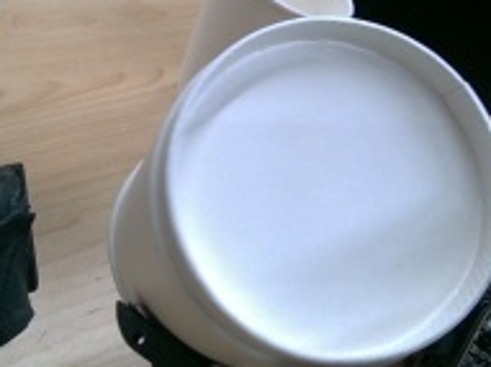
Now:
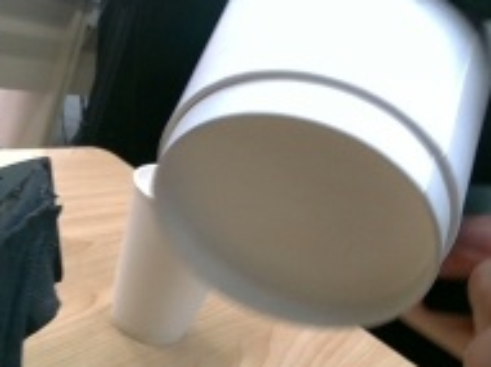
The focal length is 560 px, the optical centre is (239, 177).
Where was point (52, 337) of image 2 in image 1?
[112, 107]
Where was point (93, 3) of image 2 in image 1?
out of view
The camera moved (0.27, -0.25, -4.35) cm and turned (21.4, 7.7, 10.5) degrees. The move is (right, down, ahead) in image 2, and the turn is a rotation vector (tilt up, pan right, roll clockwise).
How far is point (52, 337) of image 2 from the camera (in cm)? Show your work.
Match in image 1: (112, 107)
Lens distortion: small
Without the rotation = (112, 107) rotated by (-21.4, -7.7, -10.5) degrees = (32, 354)
Parallax in x = 32 − 52 = -20 px
Pixels from centre = 32 − 239 = -207 px
Depth = (focal length × move right − pixels from centre × move ahead) ÷ parallax = (560 × 0.27 − (-207) × (-4.35)) ÷ (-20) = (151.2 − 900.45) ÷ (-20) = -749.25 ÷ (-20) = 37.5 cm
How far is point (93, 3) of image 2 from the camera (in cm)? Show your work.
Match in image 1: out of view, so can't triangulate
Depth ≈ 198.3 cm
